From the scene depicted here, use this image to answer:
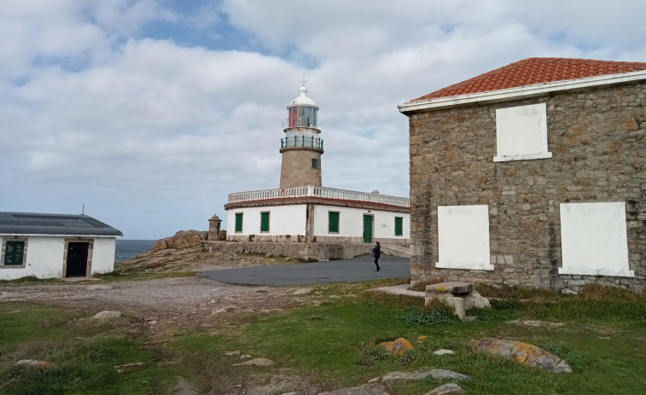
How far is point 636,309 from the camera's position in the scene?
8.23 m

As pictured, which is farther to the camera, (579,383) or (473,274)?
(473,274)

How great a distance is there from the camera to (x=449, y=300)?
28.2 ft

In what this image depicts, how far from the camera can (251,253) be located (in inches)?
1094

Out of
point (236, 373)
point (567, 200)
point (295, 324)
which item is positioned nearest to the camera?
point (236, 373)

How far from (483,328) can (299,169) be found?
78.3 ft

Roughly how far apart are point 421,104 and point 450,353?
7676 millimetres

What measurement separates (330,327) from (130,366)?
3506 mm

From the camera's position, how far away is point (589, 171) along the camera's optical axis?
984cm

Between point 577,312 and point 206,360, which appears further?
point 577,312

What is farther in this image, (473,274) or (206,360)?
(473,274)

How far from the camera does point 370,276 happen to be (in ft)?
54.4

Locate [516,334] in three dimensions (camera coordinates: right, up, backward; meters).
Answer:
(3.17, -2.25, -7.09)

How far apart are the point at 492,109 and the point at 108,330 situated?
10123 mm

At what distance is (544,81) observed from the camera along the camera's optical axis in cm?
1061

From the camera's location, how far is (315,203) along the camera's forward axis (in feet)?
85.5

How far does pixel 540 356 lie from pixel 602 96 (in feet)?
23.6

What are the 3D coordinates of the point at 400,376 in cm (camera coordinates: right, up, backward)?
(90, -207, -499)

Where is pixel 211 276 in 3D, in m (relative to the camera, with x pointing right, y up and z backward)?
(-4.77, -3.38, -18.44)

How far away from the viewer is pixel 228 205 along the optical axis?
31031mm

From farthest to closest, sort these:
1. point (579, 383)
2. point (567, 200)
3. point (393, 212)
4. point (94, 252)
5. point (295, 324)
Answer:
point (393, 212), point (94, 252), point (567, 200), point (295, 324), point (579, 383)

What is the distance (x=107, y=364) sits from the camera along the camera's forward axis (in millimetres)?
5965

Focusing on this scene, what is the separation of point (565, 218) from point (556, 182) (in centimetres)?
87
